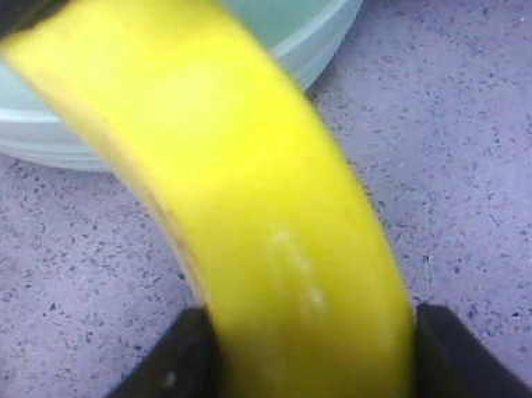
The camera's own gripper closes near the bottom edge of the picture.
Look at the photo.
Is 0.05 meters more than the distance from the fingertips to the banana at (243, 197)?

yep

